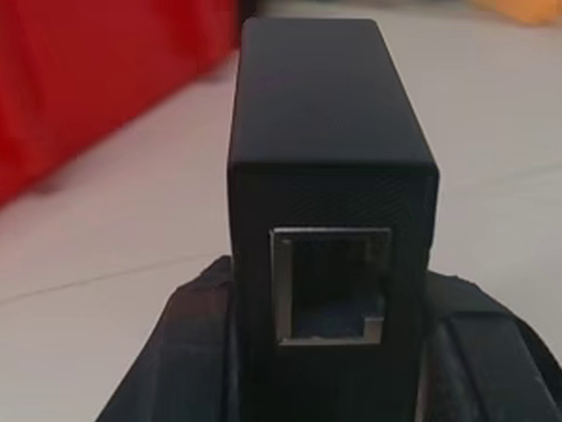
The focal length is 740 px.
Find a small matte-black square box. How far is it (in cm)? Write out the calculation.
Location: (328, 263)
Opposite edges: (236, 287), (422, 287)
Size in pixels = 422 - 236 = 186 px
Actual size ≈ 1.8 cm
Depth = focal length * actual size / size in pixels = 740 * 1.8 / 186 = 7.2 cm
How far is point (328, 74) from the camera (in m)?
0.089
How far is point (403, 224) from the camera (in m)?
0.071
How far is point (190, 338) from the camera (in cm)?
7.3
